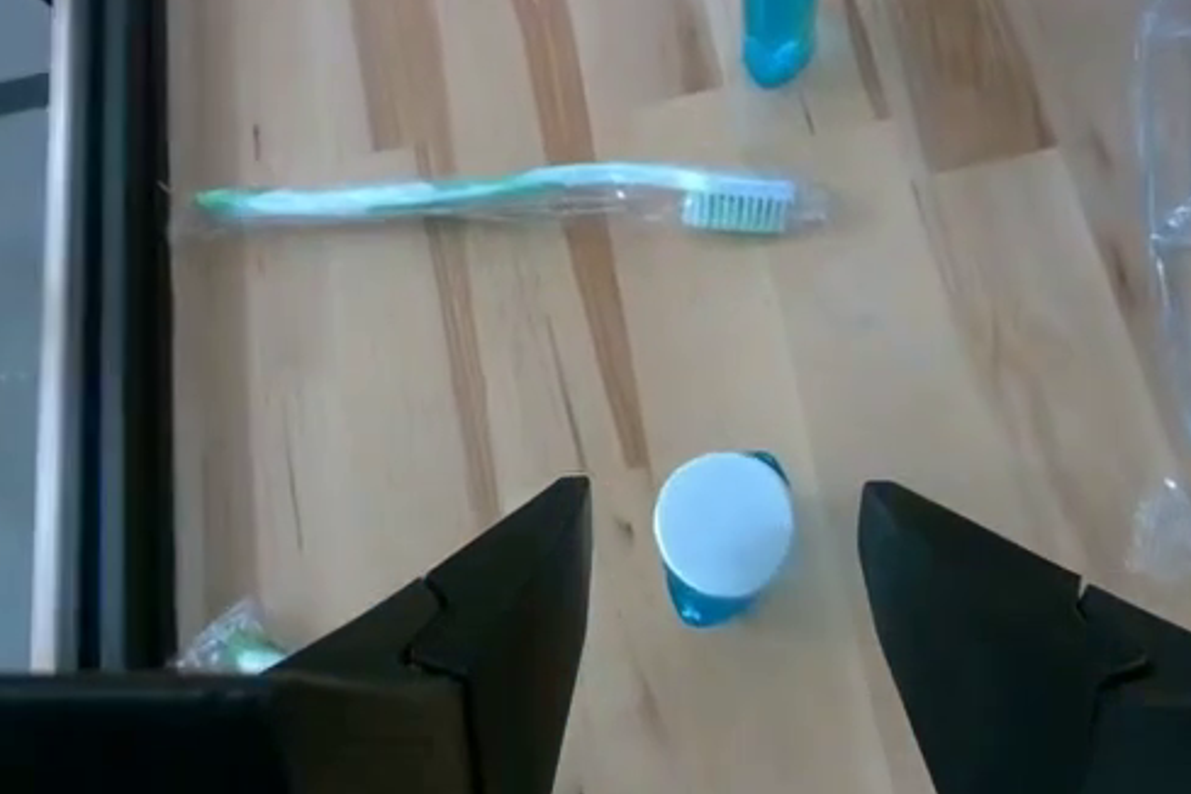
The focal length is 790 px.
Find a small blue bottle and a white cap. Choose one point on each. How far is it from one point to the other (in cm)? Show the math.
Small blue bottle: pixel (780, 59), depth ≈ 23.4 cm
White cap: pixel (724, 498), depth ≈ 12.5 cm
Gap across the image ≈ 11.8 cm
Depth gap = 23.4 − 12.5 = 10.9 cm
Distance = √(gap across the image² + depth gap²) = √(11.8² + 10.9²) = 16.1 cm
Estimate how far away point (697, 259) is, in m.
0.231
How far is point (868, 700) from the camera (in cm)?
19.6
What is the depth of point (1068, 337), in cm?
21.3
